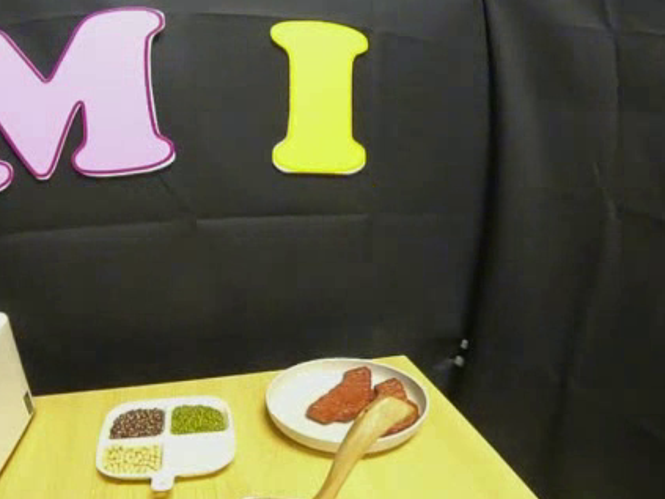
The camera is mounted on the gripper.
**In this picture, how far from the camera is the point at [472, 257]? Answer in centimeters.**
101.0

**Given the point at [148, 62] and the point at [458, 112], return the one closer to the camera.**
point at [148, 62]

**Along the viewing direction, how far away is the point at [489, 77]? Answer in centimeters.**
97.0

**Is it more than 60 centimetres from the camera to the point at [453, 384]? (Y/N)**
Y

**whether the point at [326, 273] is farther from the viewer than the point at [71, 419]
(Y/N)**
Y

